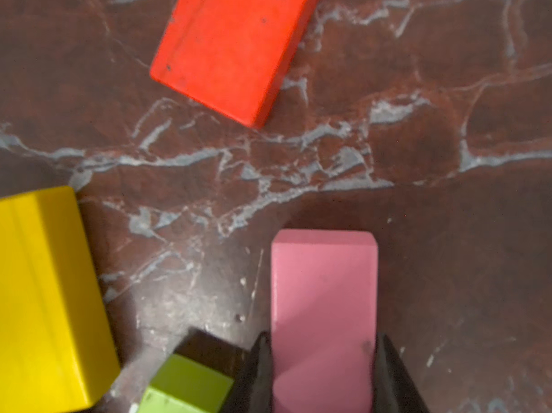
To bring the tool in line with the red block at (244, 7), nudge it left.
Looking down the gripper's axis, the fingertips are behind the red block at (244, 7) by 2.5 cm.
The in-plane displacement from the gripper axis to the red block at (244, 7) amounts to 2.0 cm left and 8.8 cm up.
